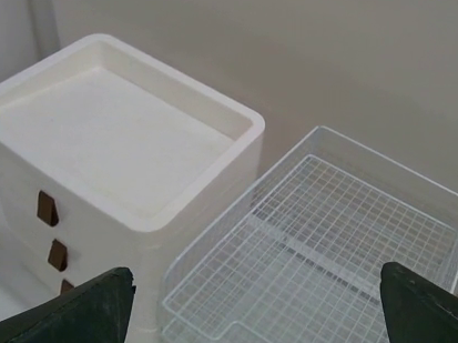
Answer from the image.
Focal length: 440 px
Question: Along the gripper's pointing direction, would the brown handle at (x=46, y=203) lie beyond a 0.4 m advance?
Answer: no

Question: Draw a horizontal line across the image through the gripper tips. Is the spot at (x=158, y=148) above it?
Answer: yes

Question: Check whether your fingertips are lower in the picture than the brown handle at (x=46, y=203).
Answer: yes

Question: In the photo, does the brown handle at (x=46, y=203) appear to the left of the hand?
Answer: yes

